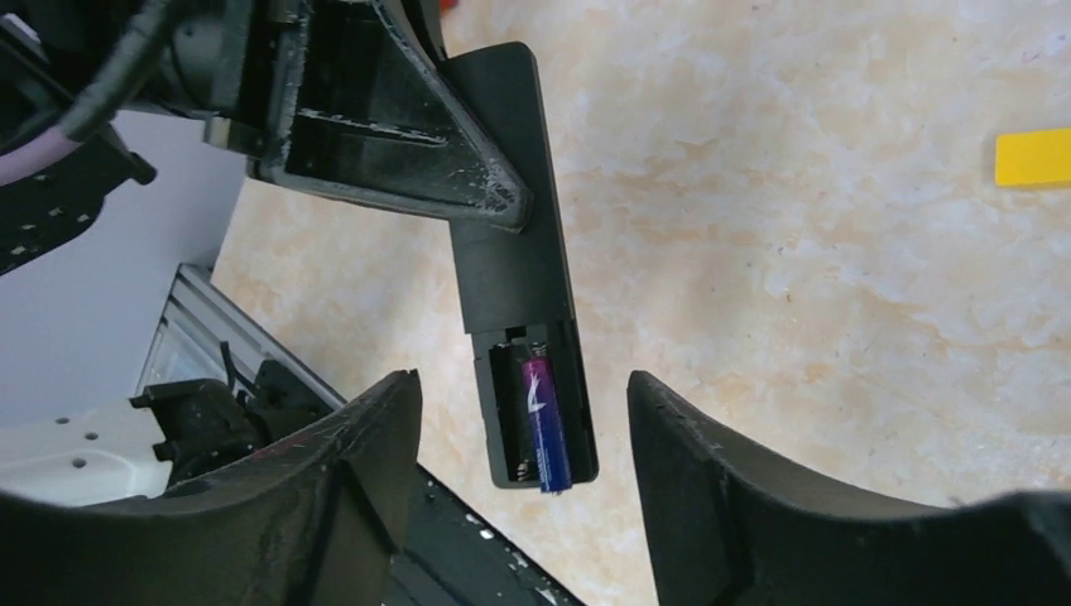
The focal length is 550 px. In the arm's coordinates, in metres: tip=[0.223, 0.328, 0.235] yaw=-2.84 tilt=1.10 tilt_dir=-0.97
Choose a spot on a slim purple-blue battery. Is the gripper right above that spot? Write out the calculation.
Slim purple-blue battery: at (544, 415)
Spot straight below the gripper: (579, 383)
Gap right in the picture ≈ -0.010 m
Gap up in the picture ≈ -0.011 m
Picture right, in the arm's axes = (cos(yaw), sin(yaw)) = (cos(-2.84), sin(-2.84)) = (-0.955, -0.297)
Picture up, in the arm's axes = (-sin(yaw), cos(yaw)) = (0.297, -0.955)
Move = gap right × picture right + gap up × picture up = -0.010 × (-0.955, -0.297) + (-0.011) × (0.297, -0.955) = (0.006, 0.013) m
Goal = tip + move = (0.223, 0.328) + (0.006, 0.013) = (0.229, 0.341) m
Length of the move = √(0.006² + 0.013²) = 0.014 m
Lined up (within 0.02 m)? 0.014 < 0.02, so yes
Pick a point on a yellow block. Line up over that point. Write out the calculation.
Yellow block: at (1032, 152)
Spot straight below the gripper: (579, 383)
Gap right in the picture ≈ 0.164 m
Gap up in the picture ≈ 0.110 m
Picture right, in the arm's axes = (cos(yaw), sin(yaw)) = (cos(-2.84), sin(-2.84)) = (-0.955, -0.297)
Picture up, in the arm's axes = (-sin(yaw), cos(yaw)) = (0.297, -0.955)
Move = gap right × picture right + gap up × picture up = 0.164 × (-0.955, -0.297) + 0.110 × (0.297, -0.955) = (-0.124, -0.154) m
Goal = tip + move = (0.223, 0.328) + (-0.124, -0.154) = (0.099, 0.174) m
Length of the move = √((-0.124)² + (-0.154)²) = 0.198 m
Lined up before moving (within 0.02 m)? 0.198 ≥ 0.02, so no
